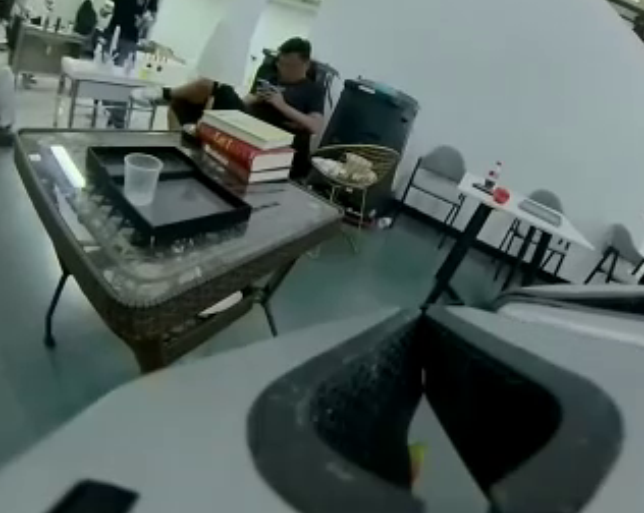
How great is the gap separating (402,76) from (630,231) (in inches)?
105.17

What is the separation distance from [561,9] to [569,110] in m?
0.981

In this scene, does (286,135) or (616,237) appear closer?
(286,135)

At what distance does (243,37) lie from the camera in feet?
7.804

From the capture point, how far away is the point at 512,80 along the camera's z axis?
200.7 cm

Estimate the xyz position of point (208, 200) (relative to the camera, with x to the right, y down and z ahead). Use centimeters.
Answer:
(-24.5, -11.1, 67.2)

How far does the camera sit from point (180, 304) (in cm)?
46.0

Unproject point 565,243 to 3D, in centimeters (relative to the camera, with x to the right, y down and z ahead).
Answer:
(203.3, 0.9, 213.6)

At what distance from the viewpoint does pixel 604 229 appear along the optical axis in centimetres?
205.7

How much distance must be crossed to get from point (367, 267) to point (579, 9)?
2.894m

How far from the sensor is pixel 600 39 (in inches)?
57.77

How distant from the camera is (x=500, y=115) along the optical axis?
2.172m

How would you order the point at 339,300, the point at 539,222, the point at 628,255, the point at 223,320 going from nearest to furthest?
1. the point at 223,320
2. the point at 539,222
3. the point at 339,300
4. the point at 628,255

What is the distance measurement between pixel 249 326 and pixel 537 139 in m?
2.578

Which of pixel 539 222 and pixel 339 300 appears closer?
pixel 539 222

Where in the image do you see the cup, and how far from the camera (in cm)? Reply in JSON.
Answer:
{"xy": [141, 178], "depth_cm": 53.4}

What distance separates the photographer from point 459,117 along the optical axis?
7.729 ft

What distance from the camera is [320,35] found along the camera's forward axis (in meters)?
2.760
